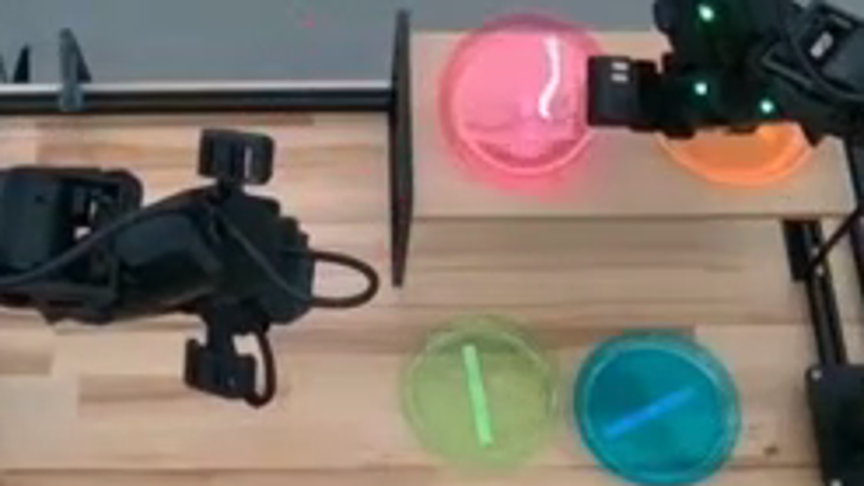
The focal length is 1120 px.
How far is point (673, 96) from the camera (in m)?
0.881
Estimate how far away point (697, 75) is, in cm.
86.1
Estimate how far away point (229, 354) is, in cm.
75.2
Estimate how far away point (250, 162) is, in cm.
73.3
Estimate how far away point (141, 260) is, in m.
0.632
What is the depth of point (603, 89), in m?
0.859
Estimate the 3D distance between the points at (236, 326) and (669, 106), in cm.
39.1
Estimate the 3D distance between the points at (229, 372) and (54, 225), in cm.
17.9
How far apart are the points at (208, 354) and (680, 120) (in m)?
0.420
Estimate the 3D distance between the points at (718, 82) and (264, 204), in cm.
35.8
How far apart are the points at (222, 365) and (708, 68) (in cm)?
43.2
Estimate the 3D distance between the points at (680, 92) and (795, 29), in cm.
11.2
